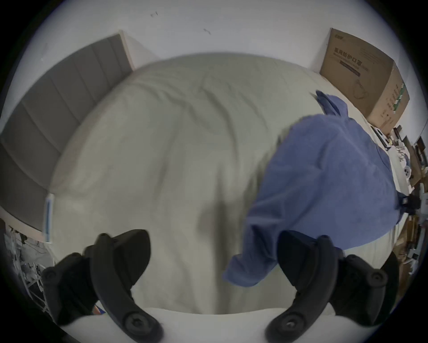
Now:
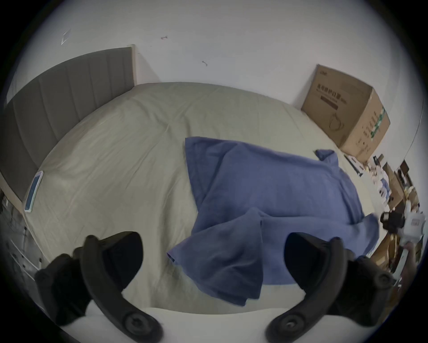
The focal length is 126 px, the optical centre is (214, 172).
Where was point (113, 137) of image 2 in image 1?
[120, 132]
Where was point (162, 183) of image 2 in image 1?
[202, 185]
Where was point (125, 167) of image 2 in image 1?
[145, 169]
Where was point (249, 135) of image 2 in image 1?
[286, 106]
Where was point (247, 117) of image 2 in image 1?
[276, 84]
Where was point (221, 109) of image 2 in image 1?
[243, 77]
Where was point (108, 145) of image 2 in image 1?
[116, 144]
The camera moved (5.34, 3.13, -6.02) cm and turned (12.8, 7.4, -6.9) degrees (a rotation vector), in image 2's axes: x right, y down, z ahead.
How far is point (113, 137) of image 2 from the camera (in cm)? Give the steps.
Same point in image 1: (120, 132)
Lens distortion: too large to triangulate
Depth by eye ≈ 28.4 cm
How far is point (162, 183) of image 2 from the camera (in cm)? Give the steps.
Same point in image 1: (202, 185)
Lens distortion: small
Without the rotation = (202, 185) rotated by (-12.8, -7.4, 6.9) degrees = (181, 213)
Parallax in y = 213 − 183 = 30 px
Pixels from centre = 213 − 172 = 41 px
Depth = (focal length × move down − pixels from centre × move ahead) / parallax = (126 × 3.13 − 41 × (-6.02)) / 30 = (394.38 − (-246.82)) / 30 = 641.2 / 30 = 21.4 cm
